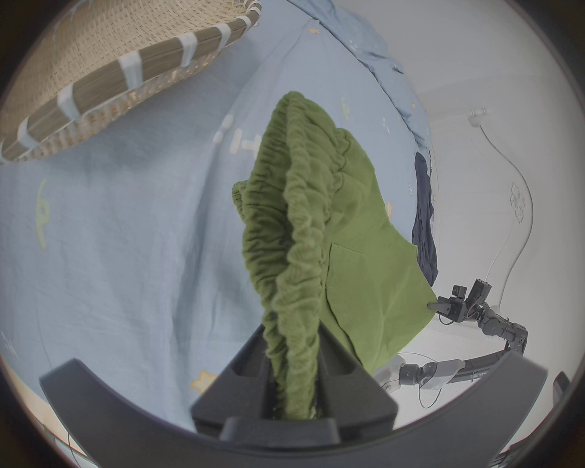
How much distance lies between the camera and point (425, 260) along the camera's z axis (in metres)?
0.48

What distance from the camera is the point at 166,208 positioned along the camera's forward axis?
97 millimetres

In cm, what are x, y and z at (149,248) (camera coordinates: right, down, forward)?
(-10.4, 1.0, 9.0)

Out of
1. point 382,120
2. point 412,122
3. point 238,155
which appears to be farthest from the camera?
point 412,122

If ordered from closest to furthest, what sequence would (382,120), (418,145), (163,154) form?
(163,154) < (382,120) < (418,145)

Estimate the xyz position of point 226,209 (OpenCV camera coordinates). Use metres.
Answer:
(-0.055, -0.021, 0.124)

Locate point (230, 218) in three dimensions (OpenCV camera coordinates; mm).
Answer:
(-52, -13, 127)

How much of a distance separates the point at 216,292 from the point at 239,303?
24mm

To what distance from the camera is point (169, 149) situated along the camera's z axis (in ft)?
0.31

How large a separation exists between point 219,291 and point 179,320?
4.3 centimetres

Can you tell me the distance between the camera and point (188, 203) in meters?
0.11

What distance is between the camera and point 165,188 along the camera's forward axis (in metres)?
0.10

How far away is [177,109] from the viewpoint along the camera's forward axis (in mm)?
91

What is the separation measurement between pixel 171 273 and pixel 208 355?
8.4cm

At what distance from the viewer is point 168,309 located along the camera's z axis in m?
0.10

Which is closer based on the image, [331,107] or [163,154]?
[163,154]

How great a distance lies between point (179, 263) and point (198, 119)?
11.9 cm

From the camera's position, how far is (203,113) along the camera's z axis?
0.10 meters

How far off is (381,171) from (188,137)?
345mm

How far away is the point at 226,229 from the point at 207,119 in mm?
98

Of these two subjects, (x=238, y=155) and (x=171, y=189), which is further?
(x=238, y=155)

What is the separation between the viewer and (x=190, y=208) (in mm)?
107
